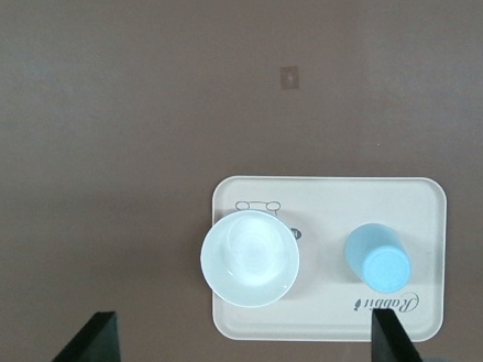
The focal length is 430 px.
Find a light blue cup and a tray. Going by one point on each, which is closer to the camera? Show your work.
Light blue cup: at (376, 256), depth ≈ 48.1 cm
Tray: at (328, 306), depth ≈ 57.0 cm
Depths: 48.1 < 57.0
Closer: light blue cup
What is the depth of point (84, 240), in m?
0.573
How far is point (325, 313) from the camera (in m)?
0.570
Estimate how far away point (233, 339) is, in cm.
57.5
